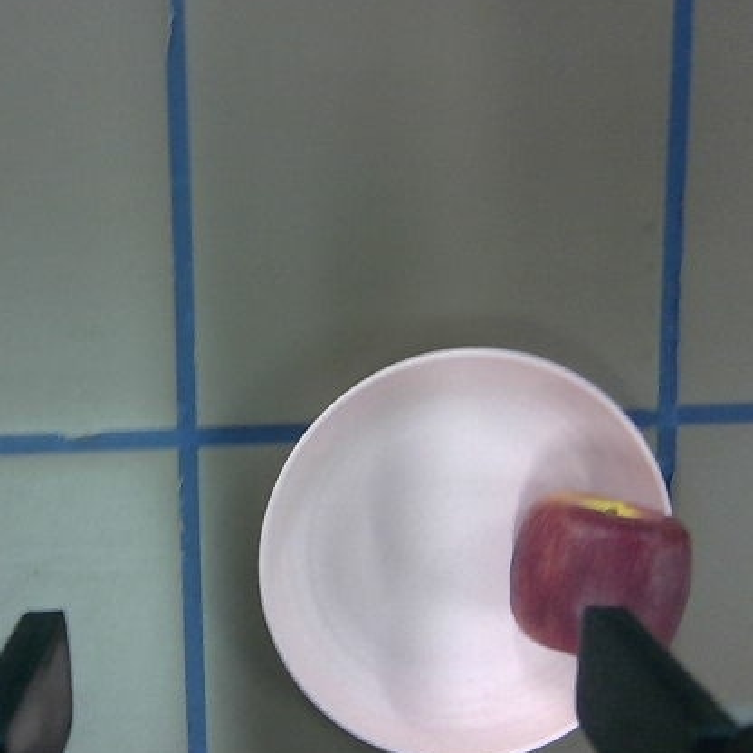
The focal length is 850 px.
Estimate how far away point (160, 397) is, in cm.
41.6
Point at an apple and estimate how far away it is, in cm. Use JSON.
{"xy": [590, 551], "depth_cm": 35.5}
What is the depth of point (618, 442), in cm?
39.9
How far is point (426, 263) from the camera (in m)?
0.411
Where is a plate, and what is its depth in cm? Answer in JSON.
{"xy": [404, 491], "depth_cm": 41.8}
